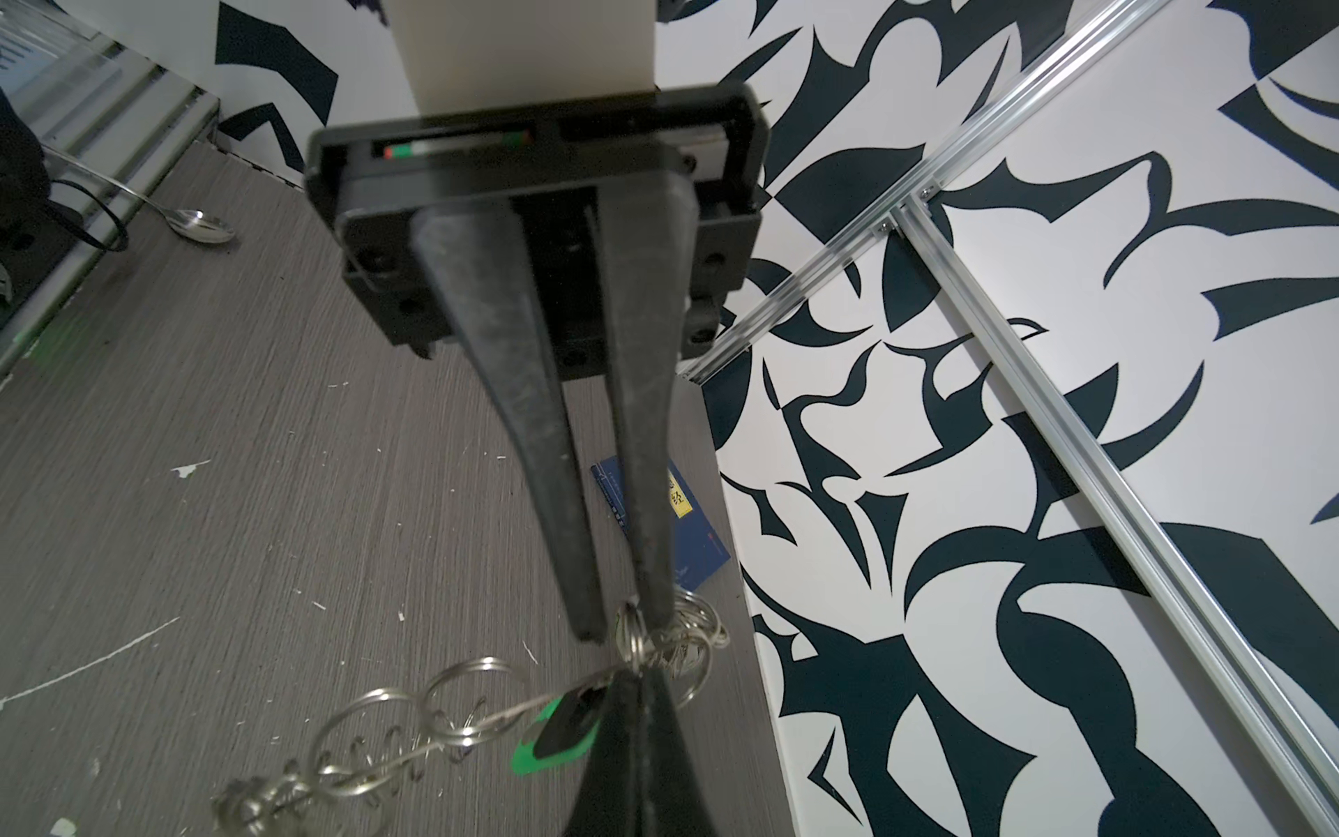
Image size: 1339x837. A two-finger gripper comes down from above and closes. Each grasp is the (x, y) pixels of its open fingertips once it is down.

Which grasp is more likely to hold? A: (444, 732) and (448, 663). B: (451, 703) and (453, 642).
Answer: B

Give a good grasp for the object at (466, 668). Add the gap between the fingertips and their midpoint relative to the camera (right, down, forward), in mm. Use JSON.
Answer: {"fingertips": [[451, 706], [455, 640]], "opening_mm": 45, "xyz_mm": [-149, 187, 378]}

